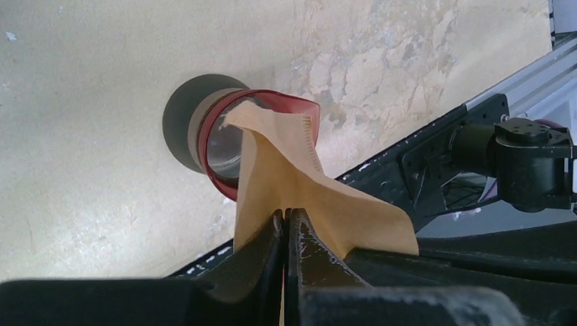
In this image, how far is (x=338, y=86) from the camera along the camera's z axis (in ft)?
1.259

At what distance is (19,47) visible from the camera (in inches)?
10.59

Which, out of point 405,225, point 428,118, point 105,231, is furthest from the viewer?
point 428,118

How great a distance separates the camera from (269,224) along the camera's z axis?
0.421 feet

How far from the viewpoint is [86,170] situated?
30.4 centimetres

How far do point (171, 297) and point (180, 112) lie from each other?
287 millimetres

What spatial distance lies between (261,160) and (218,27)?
21.8 cm

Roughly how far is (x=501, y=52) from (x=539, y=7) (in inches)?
3.91

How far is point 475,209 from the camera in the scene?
0.508 metres

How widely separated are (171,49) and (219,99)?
11.4cm

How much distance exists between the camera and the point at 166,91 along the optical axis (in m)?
0.315

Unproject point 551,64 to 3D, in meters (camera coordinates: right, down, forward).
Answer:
(0.406, -0.151, 0.524)

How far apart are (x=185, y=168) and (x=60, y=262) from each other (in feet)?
0.411

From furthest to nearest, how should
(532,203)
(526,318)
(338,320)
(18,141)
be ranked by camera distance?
(532,203) > (18,141) > (526,318) > (338,320)

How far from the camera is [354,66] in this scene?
387 millimetres

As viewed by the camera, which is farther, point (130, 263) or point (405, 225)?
point (130, 263)

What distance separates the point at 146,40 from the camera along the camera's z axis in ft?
0.986

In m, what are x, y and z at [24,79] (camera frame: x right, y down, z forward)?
(-0.194, -0.062, 0.274)

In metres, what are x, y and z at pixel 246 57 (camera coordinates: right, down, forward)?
(-0.039, -0.099, 0.337)

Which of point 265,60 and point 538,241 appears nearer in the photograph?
point 538,241

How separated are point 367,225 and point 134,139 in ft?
0.785

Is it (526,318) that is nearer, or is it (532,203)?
(526,318)

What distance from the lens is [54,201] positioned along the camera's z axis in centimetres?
29.9
